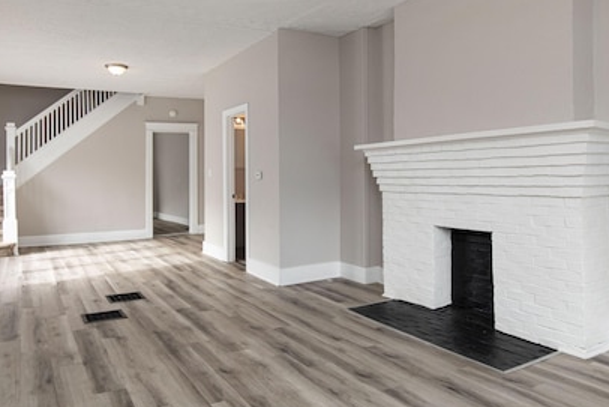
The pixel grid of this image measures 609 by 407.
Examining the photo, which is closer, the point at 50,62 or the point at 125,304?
the point at 125,304

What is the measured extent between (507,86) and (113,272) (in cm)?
462

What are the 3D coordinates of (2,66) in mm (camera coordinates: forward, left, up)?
(5716, 4196, 1888)

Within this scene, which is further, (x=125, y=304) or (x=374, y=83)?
(x=374, y=83)

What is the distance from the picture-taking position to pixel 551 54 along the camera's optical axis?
3.13 meters

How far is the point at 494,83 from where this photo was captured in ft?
11.4

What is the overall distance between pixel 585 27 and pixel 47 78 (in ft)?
22.1

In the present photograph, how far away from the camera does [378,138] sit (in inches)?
193

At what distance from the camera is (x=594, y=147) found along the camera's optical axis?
2904 mm

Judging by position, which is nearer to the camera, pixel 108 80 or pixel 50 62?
pixel 50 62

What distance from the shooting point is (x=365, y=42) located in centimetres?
485

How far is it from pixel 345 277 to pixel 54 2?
4015 millimetres

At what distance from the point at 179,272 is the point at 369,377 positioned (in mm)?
3310

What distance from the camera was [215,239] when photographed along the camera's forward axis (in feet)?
21.2

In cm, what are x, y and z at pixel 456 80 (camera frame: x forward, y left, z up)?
(371, -119, 99)

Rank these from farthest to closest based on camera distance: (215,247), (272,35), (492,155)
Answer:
(215,247) > (272,35) > (492,155)

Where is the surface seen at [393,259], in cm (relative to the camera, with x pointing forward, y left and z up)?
(436, -80, -50)

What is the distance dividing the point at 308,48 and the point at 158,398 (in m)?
3.85

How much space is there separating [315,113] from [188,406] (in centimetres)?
346

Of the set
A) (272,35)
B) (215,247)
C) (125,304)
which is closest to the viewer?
(125,304)

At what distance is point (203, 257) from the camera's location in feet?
21.1

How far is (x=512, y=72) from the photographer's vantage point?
132 inches

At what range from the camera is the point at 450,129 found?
3778mm
